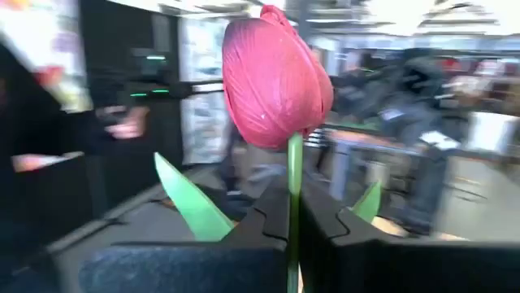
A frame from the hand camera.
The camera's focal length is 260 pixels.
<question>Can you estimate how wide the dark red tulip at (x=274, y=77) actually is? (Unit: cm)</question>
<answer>about 3 cm</answer>
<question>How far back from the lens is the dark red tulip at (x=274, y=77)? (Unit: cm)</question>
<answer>about 8 cm</answer>
